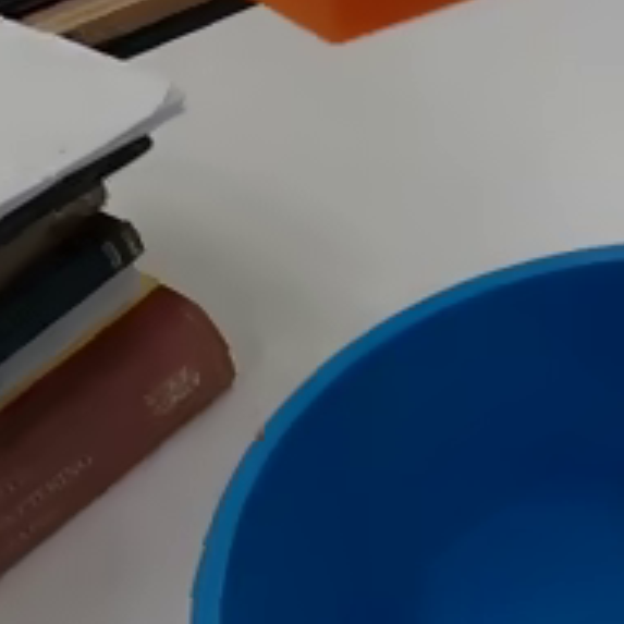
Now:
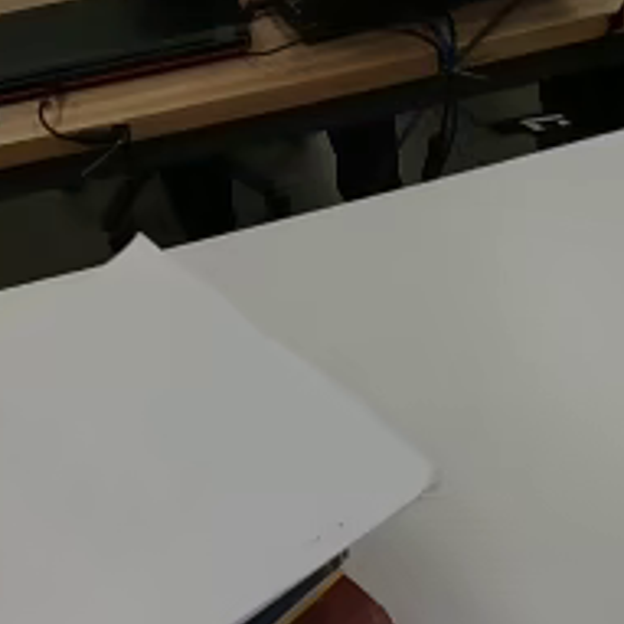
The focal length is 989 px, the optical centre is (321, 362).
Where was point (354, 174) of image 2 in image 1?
hidden
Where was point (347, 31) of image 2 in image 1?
out of view
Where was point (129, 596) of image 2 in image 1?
out of view
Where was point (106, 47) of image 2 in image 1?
out of view
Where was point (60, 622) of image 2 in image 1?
out of view
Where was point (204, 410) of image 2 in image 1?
out of view
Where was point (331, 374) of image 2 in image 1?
[203, 155]
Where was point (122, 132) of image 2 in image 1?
hidden
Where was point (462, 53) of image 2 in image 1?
out of view
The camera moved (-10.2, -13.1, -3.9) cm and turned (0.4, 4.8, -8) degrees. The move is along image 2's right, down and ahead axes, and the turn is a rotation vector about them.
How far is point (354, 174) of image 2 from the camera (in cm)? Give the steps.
Same point in image 1: hidden, so can't triangulate
Depth ≈ 198.8 cm
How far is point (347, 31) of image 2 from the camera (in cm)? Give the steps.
Same point in image 1: out of view, so can't triangulate
Depth ≈ 121.9 cm
